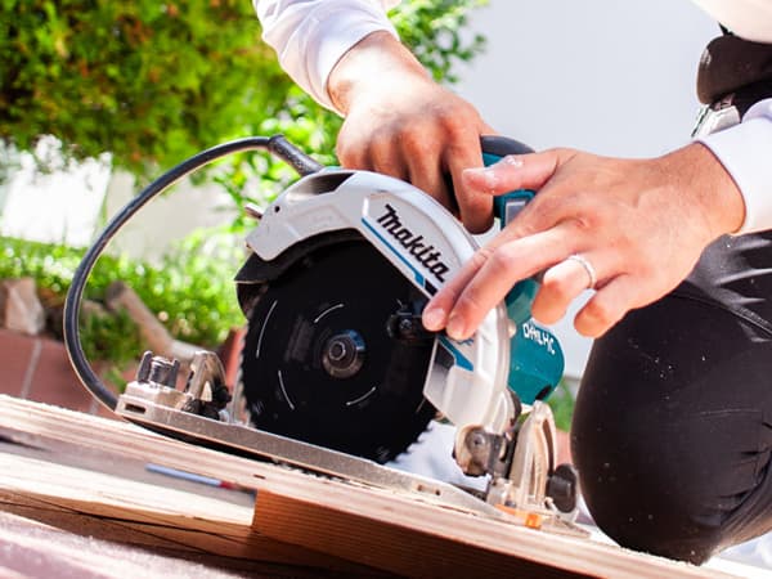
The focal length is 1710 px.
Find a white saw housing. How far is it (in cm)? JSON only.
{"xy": [420, 261], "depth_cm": 129.1}
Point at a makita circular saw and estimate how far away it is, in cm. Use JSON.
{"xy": [359, 345], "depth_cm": 131.8}
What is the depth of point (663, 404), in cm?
159.9
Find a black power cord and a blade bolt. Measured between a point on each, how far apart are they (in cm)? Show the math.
Black power cord: pixel (128, 212), depth ~ 155.5 cm
Blade bolt: pixel (344, 354), depth ~ 132.0 cm
Difference across the image ~ 23.6 cm
Depth difference = 155.5 - 132.0 = 23.5 cm
Straight-line distance = sqrt(difference across the image**2 + depth difference**2) = sqrt(23.6**2 + 23.5**2) = 33.3 cm
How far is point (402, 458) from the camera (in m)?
1.322
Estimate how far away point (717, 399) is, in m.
1.565
